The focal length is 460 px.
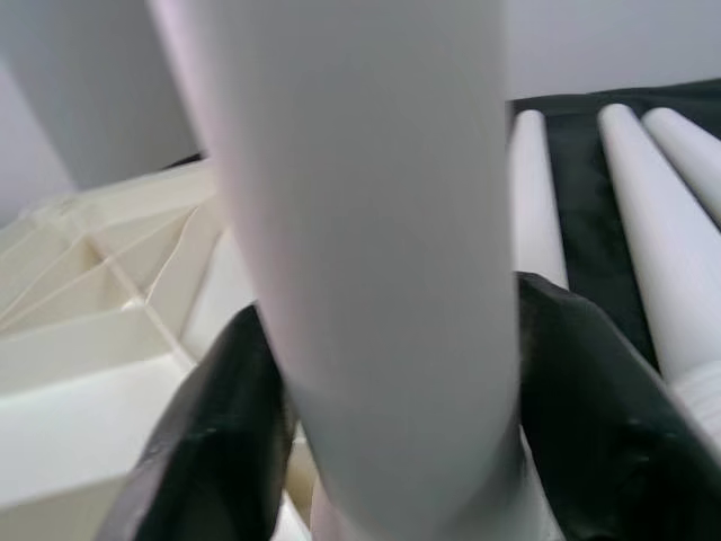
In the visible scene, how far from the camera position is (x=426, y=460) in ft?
0.201

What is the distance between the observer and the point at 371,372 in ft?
0.184

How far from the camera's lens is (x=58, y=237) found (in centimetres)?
42.4

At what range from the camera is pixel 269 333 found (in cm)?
6.3

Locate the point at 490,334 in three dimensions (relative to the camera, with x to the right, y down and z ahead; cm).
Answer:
(1.7, 0.9, 5.8)

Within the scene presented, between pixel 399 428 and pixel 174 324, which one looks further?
pixel 174 324

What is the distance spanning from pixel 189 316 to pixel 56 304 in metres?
0.105

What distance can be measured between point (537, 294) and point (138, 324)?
9.79 inches

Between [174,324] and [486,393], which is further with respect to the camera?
[174,324]

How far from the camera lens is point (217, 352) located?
0.066 metres

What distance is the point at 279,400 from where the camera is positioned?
0.215 ft

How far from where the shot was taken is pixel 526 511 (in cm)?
7.2

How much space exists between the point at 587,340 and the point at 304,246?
0.041 m

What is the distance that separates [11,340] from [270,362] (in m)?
0.270

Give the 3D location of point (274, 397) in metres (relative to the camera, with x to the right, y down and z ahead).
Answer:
(-0.012, 0.019, 0.065)

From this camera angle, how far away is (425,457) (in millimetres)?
61

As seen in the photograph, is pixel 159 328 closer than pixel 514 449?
No

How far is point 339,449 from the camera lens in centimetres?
6.5

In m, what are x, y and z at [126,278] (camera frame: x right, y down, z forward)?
(-0.167, 0.010, 0.320)

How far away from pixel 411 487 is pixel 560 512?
0.021 metres
